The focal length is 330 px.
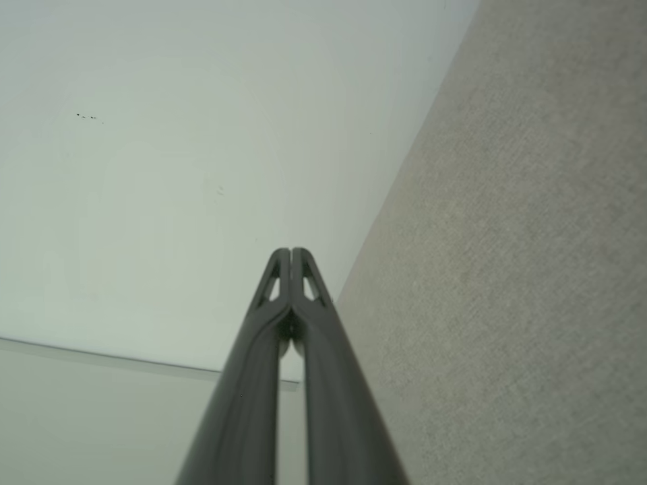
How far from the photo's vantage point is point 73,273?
0.745 m

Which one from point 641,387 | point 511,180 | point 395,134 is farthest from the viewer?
point 395,134

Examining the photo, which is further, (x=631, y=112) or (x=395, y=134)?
(x=395, y=134)

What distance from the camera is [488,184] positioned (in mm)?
247

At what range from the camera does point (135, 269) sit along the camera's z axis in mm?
754

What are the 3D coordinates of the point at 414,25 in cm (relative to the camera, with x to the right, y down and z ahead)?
(13.2, -31.7, 49.0)

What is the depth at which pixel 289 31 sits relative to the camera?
48.7 cm

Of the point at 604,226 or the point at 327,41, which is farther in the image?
the point at 327,41

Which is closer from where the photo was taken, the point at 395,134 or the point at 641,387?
the point at 641,387

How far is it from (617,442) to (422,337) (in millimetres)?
147

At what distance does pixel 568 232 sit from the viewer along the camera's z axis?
0.180m

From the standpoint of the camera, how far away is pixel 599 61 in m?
0.181

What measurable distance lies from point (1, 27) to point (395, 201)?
68.9 centimetres

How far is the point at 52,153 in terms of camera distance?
0.587 metres

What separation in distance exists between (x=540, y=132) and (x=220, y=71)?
1.563ft

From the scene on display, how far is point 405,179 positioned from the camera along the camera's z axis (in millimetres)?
405

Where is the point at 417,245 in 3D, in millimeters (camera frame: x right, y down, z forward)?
(89, 2, 330)

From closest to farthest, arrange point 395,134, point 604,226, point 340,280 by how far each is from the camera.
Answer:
1. point 604,226
2. point 395,134
3. point 340,280

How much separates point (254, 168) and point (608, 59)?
0.521 m

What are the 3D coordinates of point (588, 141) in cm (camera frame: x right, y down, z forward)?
(13.5, -5.2, 17.9)

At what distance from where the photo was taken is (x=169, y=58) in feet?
1.654

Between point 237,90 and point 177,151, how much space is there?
165 millimetres

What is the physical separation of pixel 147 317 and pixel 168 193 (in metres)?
0.395
